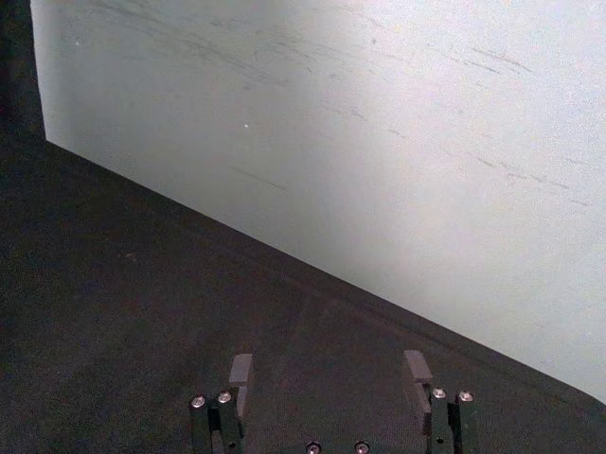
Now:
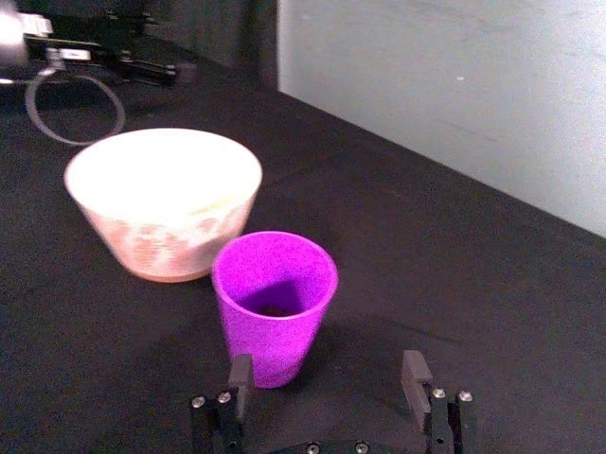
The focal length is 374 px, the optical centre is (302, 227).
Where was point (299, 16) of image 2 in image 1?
[69, 43]
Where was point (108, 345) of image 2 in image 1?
out of view
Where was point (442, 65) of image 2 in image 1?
[228, 112]
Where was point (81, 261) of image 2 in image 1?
out of view
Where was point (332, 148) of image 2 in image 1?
[62, 201]
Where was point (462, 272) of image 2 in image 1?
[197, 365]
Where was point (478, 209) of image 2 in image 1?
[239, 272]
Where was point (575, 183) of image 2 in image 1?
[356, 229]
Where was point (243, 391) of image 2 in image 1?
on the gripper
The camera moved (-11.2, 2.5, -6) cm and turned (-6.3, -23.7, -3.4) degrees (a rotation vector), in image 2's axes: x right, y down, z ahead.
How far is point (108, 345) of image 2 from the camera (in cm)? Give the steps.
Same point in image 1: out of view, so can't triangulate
Depth: about 23.7 cm
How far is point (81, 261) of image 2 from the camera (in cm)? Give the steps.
Same point in image 1: out of view, so can't triangulate
Depth: about 29.0 cm
